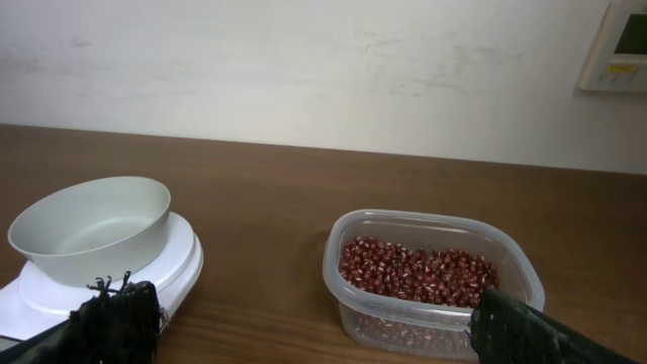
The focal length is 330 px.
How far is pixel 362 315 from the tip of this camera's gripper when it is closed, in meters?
0.173

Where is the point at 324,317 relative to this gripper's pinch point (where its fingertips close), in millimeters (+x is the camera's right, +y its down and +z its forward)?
(3, 88, 202)

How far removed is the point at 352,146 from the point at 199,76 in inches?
12.21

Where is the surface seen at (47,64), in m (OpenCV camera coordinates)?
(-0.532, -0.228, 0.631)

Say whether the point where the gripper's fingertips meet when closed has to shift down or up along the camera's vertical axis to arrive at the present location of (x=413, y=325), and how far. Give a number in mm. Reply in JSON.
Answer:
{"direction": "down", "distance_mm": 62}

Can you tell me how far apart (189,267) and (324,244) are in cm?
14.9

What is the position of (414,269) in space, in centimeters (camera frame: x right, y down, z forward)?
(8.0, 7.5, 28.0)

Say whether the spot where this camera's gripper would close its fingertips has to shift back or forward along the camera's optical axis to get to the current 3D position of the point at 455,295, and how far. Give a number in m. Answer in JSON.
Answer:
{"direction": "forward", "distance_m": 0.162}

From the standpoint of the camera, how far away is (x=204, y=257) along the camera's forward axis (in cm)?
36.1

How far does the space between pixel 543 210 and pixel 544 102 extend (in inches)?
7.83

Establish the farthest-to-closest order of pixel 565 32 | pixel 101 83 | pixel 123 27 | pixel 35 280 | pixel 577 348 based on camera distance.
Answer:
1. pixel 101 83
2. pixel 123 27
3. pixel 565 32
4. pixel 35 280
5. pixel 577 348

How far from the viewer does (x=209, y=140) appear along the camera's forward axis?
655 mm

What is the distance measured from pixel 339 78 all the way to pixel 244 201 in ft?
0.895

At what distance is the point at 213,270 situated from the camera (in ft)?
1.131

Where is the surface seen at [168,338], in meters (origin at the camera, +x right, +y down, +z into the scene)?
(-0.128, 0.132, 0.274)

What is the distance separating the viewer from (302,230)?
408mm

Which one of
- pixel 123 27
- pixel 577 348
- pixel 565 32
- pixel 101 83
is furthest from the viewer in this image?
pixel 101 83

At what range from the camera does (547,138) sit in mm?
566

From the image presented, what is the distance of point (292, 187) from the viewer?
19.64 inches

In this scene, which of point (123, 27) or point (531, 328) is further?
point (123, 27)

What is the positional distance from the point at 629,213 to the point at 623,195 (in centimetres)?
6.2

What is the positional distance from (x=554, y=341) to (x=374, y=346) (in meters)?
0.229

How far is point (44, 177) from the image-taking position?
0.507m

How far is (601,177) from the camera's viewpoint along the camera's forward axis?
557 mm

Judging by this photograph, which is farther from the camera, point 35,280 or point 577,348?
point 35,280

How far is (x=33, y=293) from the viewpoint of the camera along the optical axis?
0.876ft

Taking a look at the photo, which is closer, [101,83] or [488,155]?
[488,155]
